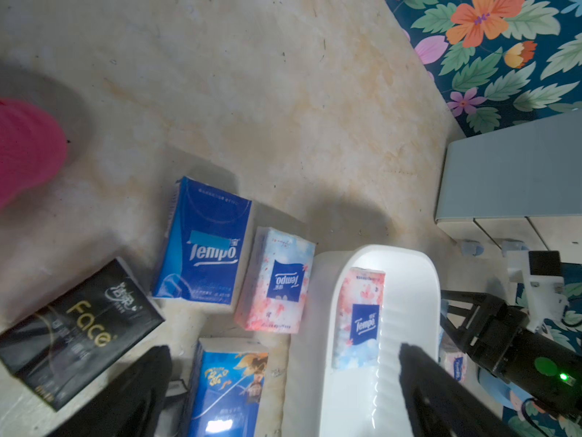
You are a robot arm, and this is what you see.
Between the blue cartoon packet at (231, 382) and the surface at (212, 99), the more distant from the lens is the surface at (212, 99).
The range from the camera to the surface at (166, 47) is 17.9 centimetres.
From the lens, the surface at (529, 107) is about 42.1 centimetres away.
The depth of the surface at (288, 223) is 23.5 centimetres.
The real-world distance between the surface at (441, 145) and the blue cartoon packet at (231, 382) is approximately 44.6 centimetres.
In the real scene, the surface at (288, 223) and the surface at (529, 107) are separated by 48.7 centimetres, point to point.
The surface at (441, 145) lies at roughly 41.6 centimetres from the camera.
